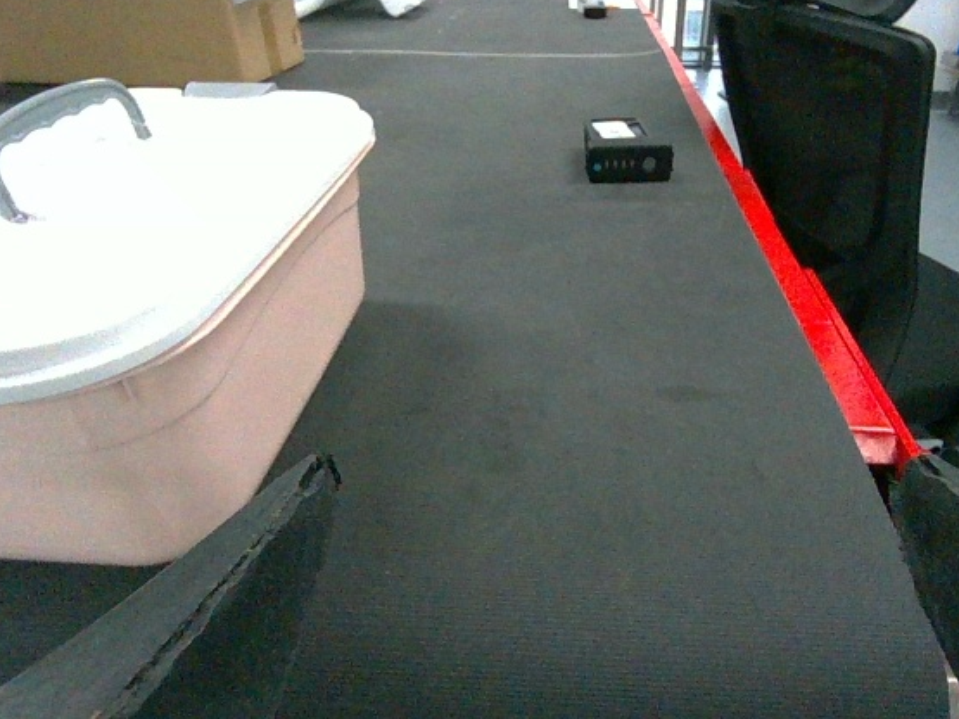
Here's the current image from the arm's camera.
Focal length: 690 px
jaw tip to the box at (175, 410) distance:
24.8 centimetres
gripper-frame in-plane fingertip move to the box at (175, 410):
left: 16.6 centimetres, down: 10.6 centimetres
